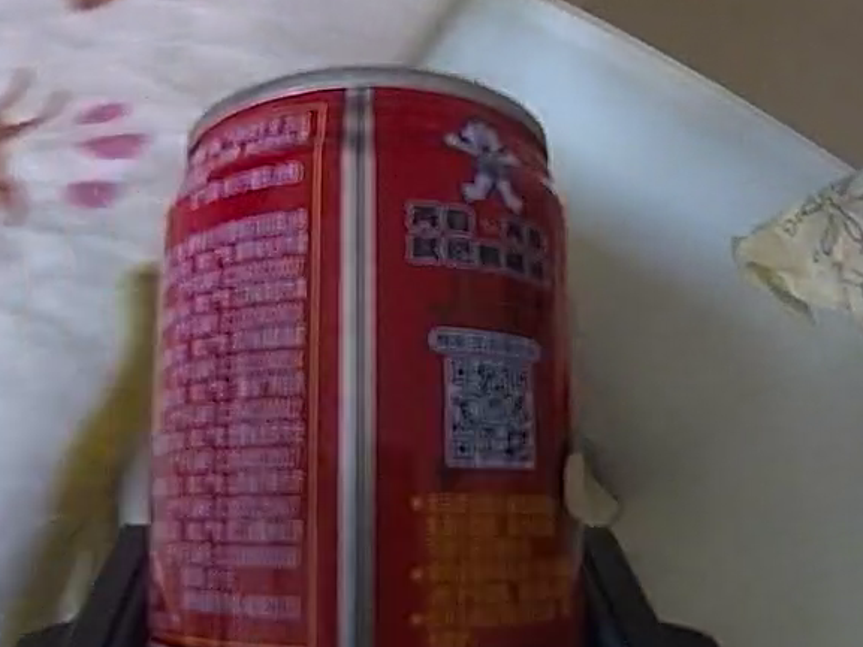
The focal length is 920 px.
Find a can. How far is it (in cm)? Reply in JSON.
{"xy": [365, 537], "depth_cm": 8.9}
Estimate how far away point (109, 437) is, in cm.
15.3
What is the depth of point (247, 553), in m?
0.091
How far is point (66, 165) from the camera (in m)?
0.165
